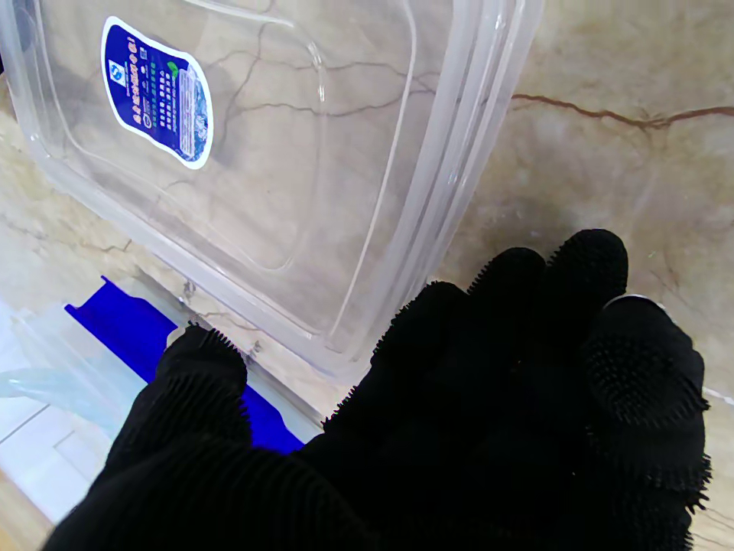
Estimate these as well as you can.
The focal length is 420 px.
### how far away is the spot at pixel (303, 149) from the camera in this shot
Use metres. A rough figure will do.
around 0.14 metres

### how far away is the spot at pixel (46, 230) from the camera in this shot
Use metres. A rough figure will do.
around 0.35 metres

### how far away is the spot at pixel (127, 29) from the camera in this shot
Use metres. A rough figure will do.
around 0.17 metres

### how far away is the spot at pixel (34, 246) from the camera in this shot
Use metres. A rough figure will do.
around 0.39 metres

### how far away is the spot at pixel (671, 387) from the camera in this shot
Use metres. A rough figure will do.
around 0.07 metres

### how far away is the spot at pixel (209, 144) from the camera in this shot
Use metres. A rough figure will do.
around 0.17 metres

